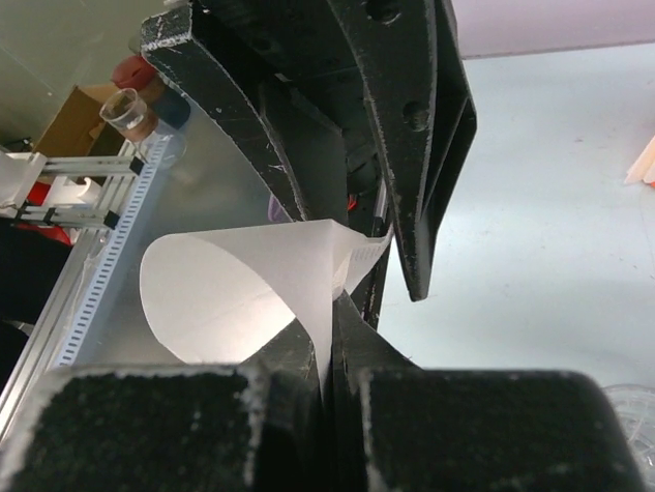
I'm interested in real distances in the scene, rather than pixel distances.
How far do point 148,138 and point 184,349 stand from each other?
0.768 metres

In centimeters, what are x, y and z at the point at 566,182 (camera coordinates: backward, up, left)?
(-53.4, 8.4, -32.0)

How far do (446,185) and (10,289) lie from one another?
92.6 cm

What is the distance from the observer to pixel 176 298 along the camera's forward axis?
0.141m

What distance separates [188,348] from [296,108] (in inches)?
3.98

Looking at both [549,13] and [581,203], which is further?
[549,13]

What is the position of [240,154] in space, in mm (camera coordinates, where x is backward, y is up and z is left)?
(-751, 168, 161)

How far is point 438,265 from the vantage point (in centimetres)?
54.3

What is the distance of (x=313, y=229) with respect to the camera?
0.142 metres

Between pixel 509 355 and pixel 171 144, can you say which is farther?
pixel 171 144

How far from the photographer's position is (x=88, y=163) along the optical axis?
85.8 cm

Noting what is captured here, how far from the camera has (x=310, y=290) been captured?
12.0cm

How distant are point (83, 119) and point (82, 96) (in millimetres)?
74

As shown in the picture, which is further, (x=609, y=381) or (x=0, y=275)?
(x=0, y=275)

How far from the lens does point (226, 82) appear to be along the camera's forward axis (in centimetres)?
12.9

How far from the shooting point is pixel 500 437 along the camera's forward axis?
30 mm

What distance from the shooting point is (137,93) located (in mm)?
713
